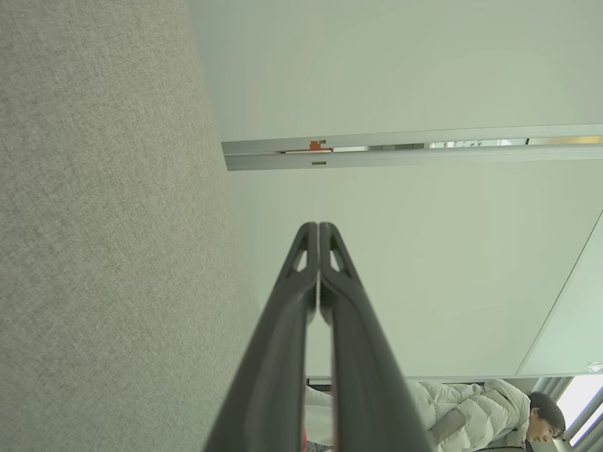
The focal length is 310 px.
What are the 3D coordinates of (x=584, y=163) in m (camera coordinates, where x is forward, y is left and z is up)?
(0.706, -0.689, 0.152)

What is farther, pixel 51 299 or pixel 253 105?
pixel 253 105

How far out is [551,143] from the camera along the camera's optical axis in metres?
0.677

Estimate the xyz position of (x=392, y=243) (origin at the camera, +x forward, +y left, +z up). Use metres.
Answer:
(0.876, -0.262, -0.048)

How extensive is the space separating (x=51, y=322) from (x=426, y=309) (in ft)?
3.438

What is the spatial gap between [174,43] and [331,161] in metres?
0.501

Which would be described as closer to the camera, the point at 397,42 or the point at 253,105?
the point at 397,42

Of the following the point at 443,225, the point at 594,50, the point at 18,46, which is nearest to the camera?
the point at 18,46

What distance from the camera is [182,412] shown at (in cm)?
28.8

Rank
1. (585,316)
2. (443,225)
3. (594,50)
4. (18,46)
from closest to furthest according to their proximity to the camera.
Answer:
(18,46), (594,50), (443,225), (585,316)

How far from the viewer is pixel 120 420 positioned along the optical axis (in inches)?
8.29

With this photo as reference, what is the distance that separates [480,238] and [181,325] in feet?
2.731

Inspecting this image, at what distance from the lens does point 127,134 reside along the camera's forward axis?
0.219 m

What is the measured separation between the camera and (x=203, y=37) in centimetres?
61.9

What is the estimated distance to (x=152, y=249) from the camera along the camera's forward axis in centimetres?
24.7

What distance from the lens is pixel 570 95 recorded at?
24.02 inches

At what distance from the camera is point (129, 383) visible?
0.219m

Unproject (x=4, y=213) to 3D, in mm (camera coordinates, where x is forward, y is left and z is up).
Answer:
(138, 138, 6)

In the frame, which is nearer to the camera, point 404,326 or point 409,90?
point 409,90

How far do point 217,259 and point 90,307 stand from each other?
0.192 m

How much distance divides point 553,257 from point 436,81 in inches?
25.45

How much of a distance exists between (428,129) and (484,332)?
79.7 centimetres

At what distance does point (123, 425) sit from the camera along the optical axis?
0.703 ft
